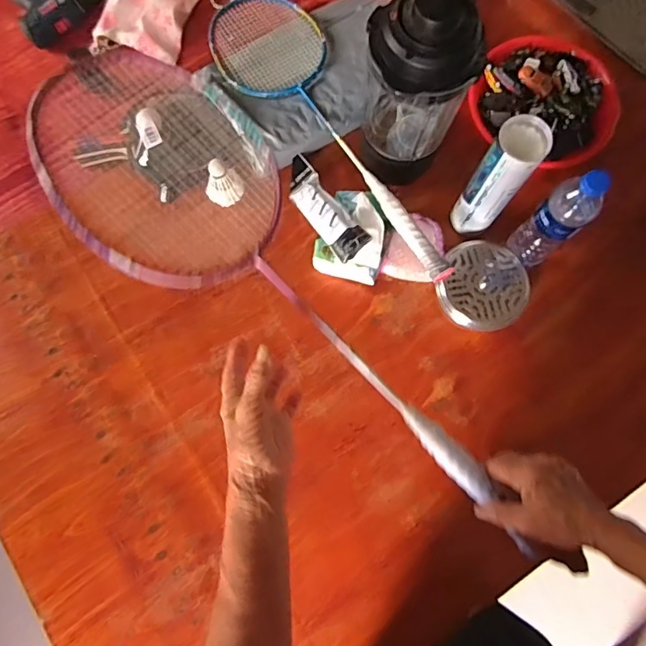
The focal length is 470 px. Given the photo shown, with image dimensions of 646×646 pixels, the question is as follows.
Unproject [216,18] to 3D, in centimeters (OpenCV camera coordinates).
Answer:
(-19.5, -55.9, 86.7)

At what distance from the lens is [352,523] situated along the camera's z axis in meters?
0.698

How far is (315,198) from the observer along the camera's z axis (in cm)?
75.8

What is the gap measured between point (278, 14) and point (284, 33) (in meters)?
0.043

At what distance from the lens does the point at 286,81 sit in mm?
814

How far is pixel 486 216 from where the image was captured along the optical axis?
721mm

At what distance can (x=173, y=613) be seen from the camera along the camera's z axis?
678 mm

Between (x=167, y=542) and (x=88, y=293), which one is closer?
(x=167, y=542)

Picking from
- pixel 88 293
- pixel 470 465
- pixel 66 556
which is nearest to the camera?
pixel 470 465

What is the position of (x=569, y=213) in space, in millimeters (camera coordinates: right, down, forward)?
(319, -142, 613)

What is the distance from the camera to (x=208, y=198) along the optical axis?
2.597 ft

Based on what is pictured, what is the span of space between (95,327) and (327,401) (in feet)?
1.290

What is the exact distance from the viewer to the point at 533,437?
727mm

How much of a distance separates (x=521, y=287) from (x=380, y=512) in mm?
406

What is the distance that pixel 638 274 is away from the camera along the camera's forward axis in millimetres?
778

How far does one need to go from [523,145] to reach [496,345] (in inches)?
11.85

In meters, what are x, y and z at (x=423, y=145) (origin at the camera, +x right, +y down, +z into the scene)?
(0.154, -0.274, 0.728)

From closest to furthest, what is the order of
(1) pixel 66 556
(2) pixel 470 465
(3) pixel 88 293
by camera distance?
(2) pixel 470 465 → (1) pixel 66 556 → (3) pixel 88 293

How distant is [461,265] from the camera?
0.747 meters

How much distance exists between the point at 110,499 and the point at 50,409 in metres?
0.171

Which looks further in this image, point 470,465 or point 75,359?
point 75,359

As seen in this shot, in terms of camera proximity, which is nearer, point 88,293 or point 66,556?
point 66,556

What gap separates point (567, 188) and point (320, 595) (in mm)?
651
